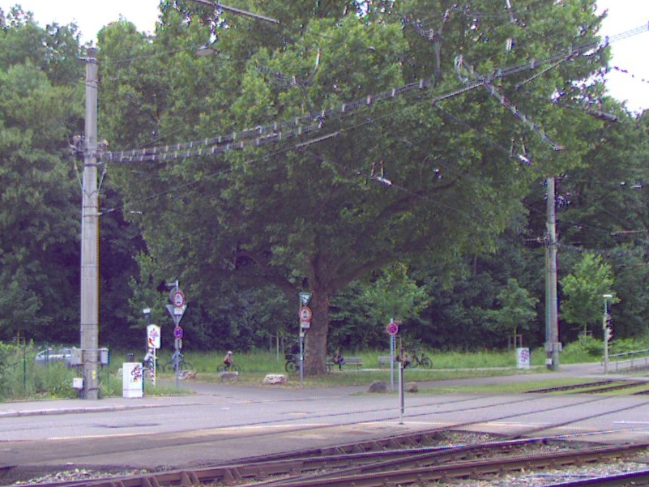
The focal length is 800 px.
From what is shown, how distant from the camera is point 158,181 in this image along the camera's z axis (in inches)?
1519

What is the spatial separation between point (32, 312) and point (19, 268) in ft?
10.4

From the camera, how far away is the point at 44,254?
56.4 m

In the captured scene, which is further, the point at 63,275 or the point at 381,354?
the point at 63,275

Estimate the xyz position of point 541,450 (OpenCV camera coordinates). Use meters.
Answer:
(3.13, 2.97, 12.55)

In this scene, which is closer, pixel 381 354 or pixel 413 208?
pixel 413 208

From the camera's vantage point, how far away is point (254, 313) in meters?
59.7

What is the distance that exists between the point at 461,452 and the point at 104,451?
5797 mm

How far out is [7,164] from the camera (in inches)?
1905

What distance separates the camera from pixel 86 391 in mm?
24178

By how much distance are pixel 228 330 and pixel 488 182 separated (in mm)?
26754

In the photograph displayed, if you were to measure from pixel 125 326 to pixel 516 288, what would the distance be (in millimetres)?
26487

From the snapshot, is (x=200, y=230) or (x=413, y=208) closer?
(x=200, y=230)

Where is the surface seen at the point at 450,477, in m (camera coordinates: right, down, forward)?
(1.51, 2.78, 10.16)

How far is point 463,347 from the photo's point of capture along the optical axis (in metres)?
52.2

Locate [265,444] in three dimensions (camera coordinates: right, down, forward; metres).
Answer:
(-0.87, 2.86, 11.77)

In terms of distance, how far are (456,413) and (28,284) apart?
36.1 metres

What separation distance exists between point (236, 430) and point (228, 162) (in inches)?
746

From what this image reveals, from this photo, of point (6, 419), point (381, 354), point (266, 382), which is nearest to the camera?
point (6, 419)

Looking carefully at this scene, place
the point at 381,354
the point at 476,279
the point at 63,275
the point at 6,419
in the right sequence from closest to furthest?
the point at 6,419
the point at 381,354
the point at 63,275
the point at 476,279

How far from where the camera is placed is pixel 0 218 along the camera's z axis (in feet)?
156

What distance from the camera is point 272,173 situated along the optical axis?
108 ft

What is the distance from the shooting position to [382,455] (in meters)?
11.3
